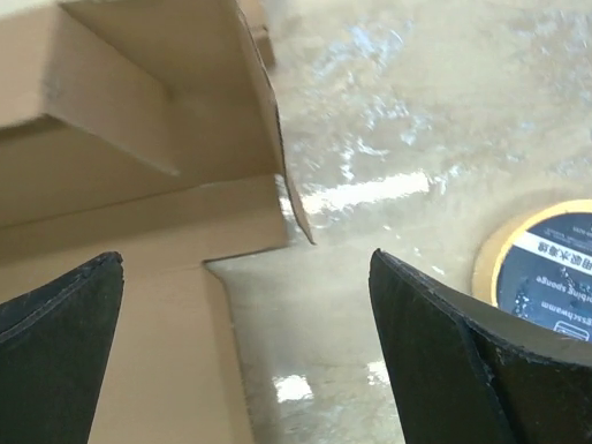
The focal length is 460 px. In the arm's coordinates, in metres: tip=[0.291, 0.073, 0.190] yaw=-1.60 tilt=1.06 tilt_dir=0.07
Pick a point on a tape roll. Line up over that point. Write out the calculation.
Tape roll: at (541, 266)
Spot straight below the gripper: (289, 275)
Gap right in the picture ≈ 0.150 m
Gap up in the picture ≈ 0.003 m
Picture right, in the arm's axes = (cos(yaw), sin(yaw)) = (cos(-1.60), sin(-1.60)) = (-0.029, -1.000)
Picture up, in the arm's axes = (-sin(yaw), cos(yaw)) = (1.000, -0.029)
Move = gap right × picture right + gap up × picture up = 0.150 × (-0.029, -1.000) + 0.003 × (1.000, -0.029) = (-0.001, -0.150) m
Goal = tip + move = (0.291, 0.073) + (-0.001, -0.150) = (0.290, -0.077) m
Distance to move = √((-0.001)² + (-0.150)²) = 0.150 m
Lined up before moving (within 0.02 m)? 0.150 ≥ 0.02, so no
